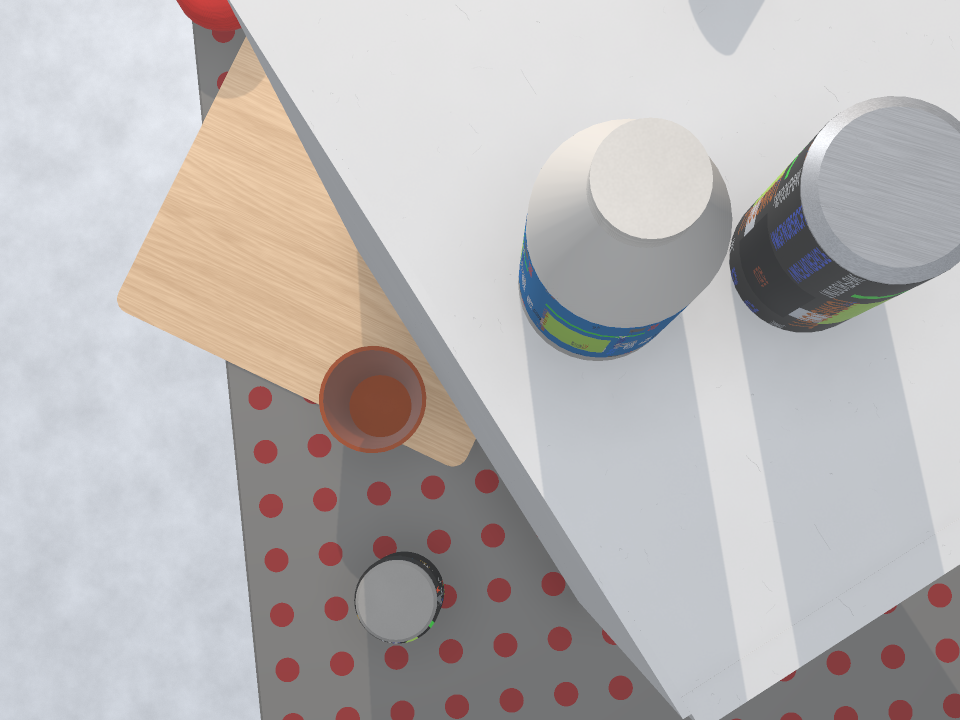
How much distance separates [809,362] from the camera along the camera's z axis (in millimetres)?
553

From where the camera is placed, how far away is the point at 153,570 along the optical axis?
71.46 inches

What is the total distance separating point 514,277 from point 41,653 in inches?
55.48

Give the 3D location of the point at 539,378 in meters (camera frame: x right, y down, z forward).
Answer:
(0.021, 0.007, 0.552)

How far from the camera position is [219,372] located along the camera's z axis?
183.6cm

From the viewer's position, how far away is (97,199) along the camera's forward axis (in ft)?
6.085

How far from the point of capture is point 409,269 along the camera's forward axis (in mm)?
556

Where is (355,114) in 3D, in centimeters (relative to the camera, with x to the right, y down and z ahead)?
(-4.5, -9.0, 56.1)

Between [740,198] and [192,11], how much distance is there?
2.272 ft

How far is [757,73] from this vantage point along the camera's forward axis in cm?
56.2

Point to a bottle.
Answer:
(621, 236)

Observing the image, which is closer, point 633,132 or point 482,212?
point 633,132

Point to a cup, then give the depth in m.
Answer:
(372, 399), 1.163 m

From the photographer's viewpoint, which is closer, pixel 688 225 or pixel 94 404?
pixel 688 225

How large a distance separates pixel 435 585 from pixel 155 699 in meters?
0.854

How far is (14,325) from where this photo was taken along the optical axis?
1.842 meters

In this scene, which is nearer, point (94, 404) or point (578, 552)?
point (578, 552)

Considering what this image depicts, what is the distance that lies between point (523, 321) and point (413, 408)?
1.955ft

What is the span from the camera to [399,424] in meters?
1.161
